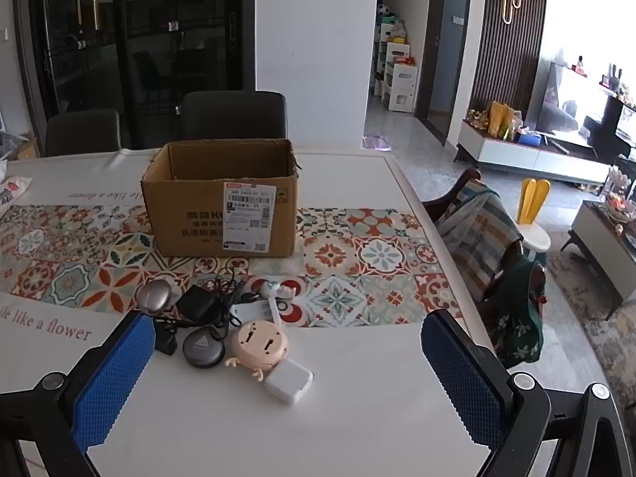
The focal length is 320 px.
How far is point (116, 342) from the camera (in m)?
0.08
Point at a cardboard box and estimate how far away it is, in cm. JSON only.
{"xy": [185, 183], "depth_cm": 43.3}
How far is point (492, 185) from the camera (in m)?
2.23
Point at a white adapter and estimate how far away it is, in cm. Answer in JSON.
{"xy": [290, 381], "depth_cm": 33.2}
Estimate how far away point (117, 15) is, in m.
1.35
